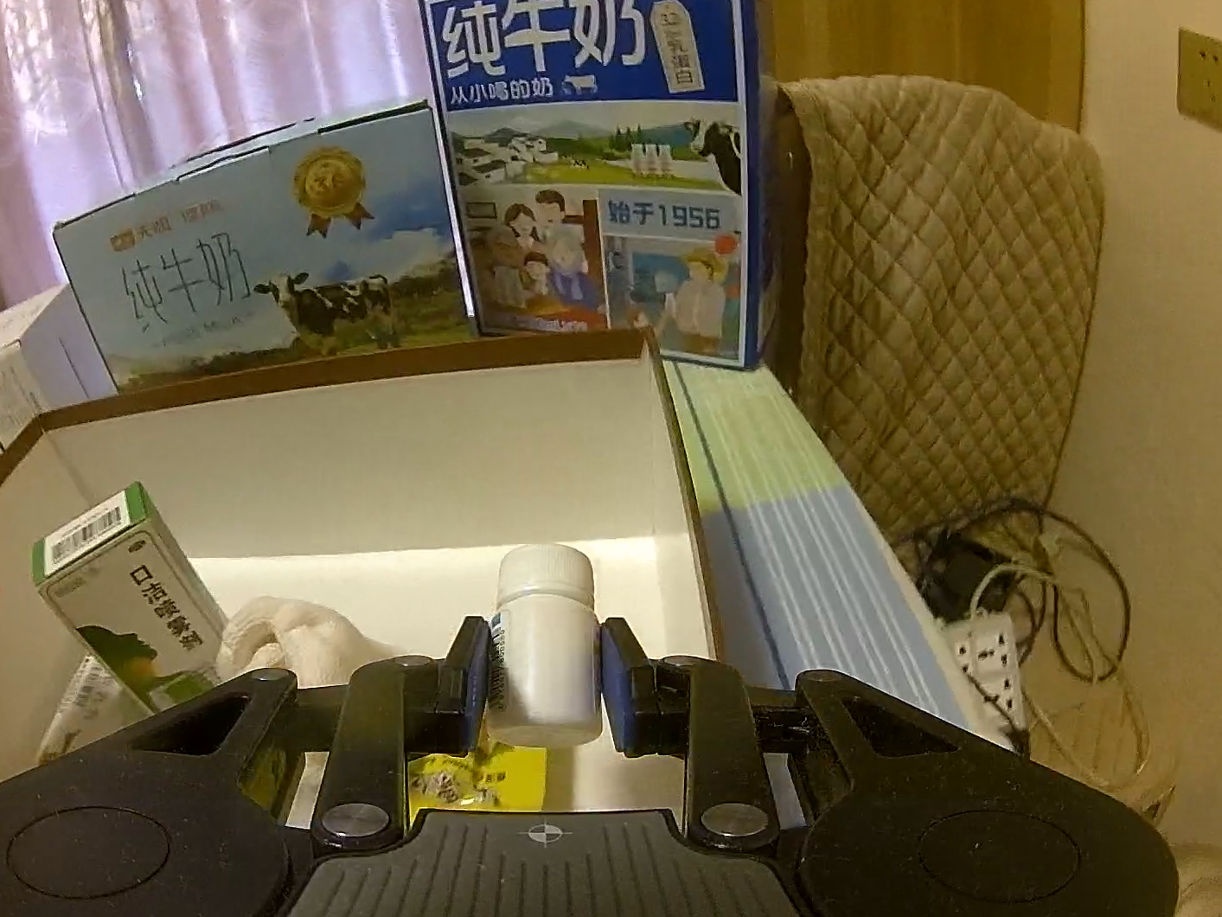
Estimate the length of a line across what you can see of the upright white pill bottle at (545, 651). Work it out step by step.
Physical span ≈ 4.5 cm
Opposite edges: (545, 544), (545, 747)
Span in the image = 747 - 544 = 203 px
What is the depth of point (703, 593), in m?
0.156
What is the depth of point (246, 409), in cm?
28.1
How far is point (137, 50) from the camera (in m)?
0.919
